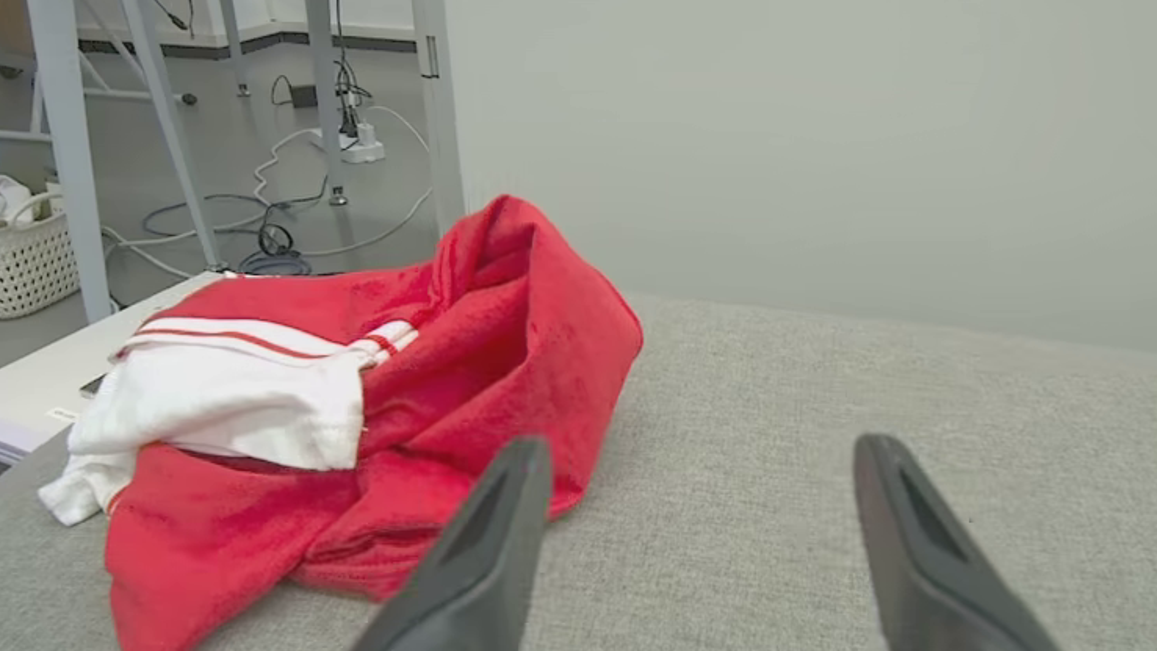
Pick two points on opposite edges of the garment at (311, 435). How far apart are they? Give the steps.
Physical size ≈ 19.1 cm
Edges: (107, 533), (616, 290)
Size in the image = √((616 - 107)² + (533 - 290)²) = 564 px
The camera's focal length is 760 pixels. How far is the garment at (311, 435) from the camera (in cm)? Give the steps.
Distance = focal length × physical size / size in the image = 760 × 19.1 / 564 = 25.7 cm
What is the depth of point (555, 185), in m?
0.688
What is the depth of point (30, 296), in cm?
110.5
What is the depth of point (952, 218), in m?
0.635
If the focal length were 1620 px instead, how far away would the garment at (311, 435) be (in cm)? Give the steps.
Distance = focal length × physical size / size in the image = 1620 × 19.1 / 564 = 54.9 cm
